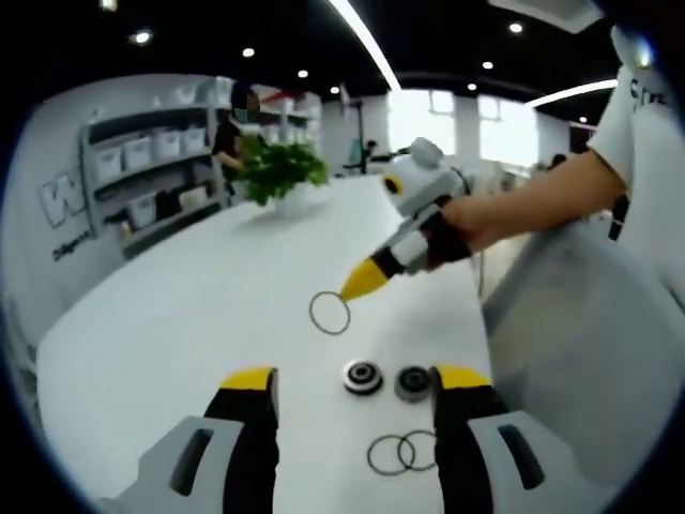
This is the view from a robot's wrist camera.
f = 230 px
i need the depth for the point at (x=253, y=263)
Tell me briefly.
0.51m from the camera.
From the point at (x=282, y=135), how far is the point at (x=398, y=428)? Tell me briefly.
Roughly 3.86m.
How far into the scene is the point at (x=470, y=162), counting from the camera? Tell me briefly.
Estimated at 4.08m.
